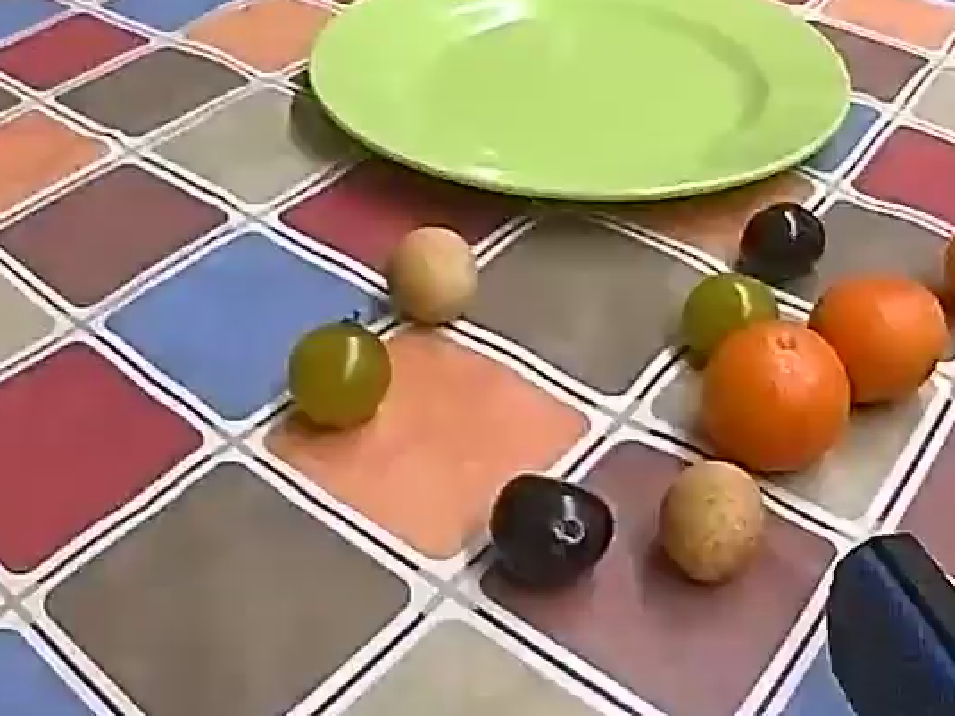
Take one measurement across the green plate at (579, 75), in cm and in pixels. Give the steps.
True size: about 22.0 cm
Edges: (308, 64), (851, 91)
Apparent size = sqrt((851 - 308)^2 + (91 - 64)^2) = 544 px
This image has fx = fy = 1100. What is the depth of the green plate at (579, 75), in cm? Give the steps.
Depth = focal length * true size / apparent size = 1100 * 22.0 / 544 = 44.5 cm
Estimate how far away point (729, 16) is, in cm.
47.8
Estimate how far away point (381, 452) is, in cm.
29.0
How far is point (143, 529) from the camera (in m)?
0.27
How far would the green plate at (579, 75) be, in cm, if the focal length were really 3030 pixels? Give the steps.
Depth = focal length * true size / apparent size = 3030 * 22.0 / 544 = 122.5 cm
